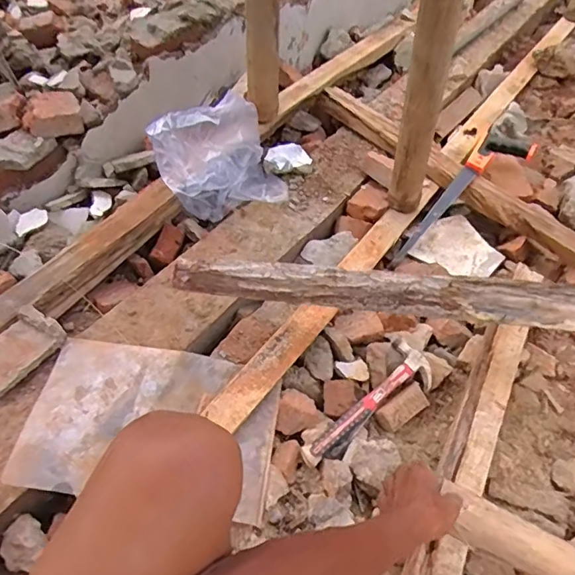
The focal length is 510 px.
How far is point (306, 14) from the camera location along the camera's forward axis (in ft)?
4.770

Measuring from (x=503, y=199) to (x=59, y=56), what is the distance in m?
1.092

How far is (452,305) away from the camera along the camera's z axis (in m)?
0.734

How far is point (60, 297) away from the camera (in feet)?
2.890

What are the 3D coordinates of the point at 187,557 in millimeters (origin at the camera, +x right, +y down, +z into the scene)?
(-65, 174, 329)

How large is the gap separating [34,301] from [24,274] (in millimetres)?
95

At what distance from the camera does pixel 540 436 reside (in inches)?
31.61

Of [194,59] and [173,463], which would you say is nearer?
[173,463]

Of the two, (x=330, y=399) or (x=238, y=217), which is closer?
(x=330, y=399)

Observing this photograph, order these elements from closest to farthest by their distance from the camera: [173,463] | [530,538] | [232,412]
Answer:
1. [173,463]
2. [530,538]
3. [232,412]

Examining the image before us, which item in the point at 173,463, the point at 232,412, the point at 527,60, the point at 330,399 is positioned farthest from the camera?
the point at 527,60

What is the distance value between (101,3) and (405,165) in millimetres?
1187

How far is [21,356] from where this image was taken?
788 mm

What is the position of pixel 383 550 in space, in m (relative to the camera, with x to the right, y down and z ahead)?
(0.088, 0.239, 0.462)

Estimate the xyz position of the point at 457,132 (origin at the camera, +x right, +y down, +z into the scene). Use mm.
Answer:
(452, -412, 1354)

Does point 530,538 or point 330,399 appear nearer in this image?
point 530,538

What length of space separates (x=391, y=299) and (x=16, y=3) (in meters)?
1.623

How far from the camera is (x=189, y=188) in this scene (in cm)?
100.9

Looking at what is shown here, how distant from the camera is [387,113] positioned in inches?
55.49

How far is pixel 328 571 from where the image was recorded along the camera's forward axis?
0.390 meters

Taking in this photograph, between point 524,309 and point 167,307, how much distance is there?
23.01 inches

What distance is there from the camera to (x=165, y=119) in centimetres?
100.5

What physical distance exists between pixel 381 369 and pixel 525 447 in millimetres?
250
